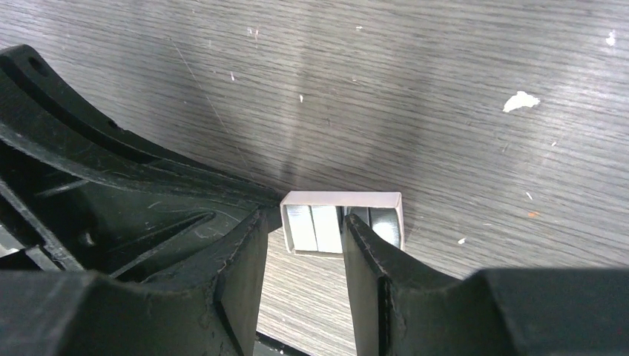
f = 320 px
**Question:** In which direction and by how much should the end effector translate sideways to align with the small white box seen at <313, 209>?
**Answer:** For the small white box: 4 millimetres right.

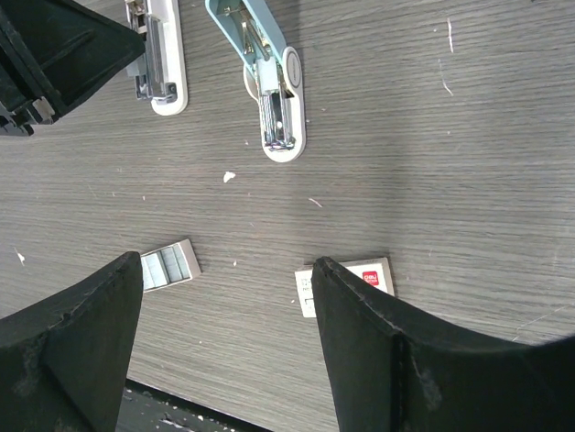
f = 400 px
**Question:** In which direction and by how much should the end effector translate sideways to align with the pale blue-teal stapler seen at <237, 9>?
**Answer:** For the pale blue-teal stapler seen at <237, 9>: 5 millimetres right.

